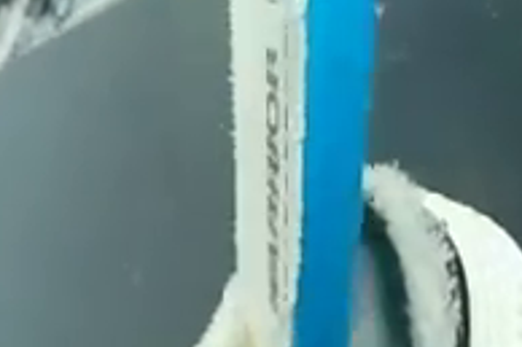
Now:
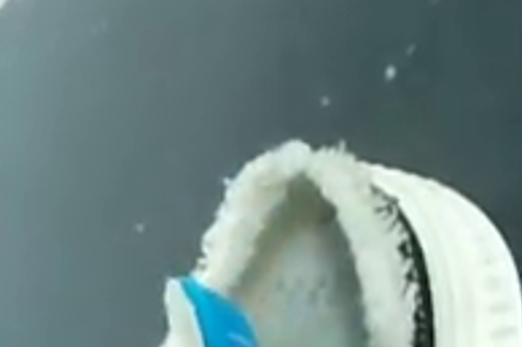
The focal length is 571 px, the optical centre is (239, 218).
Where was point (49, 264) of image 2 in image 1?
[52, 309]
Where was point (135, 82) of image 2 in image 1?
[136, 136]
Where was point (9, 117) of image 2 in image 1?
[14, 168]
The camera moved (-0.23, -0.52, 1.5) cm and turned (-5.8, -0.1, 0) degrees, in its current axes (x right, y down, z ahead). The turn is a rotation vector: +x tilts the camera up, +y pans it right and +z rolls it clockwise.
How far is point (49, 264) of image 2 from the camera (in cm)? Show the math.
Same point in image 1: (52, 309)
Lens distortion: too large to triangulate
Estimated depth: about 30.8 cm
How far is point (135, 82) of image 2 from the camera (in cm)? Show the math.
Same point in image 1: (136, 136)
Lens distortion: small
Corrected for the turn = (136, 136) rotated by (5.8, 0.1, 0) degrees = (135, 76)
Parallax in y = 76 - 82 = -6 px, too small to triangulate
Estimated depth: about 26.5 cm
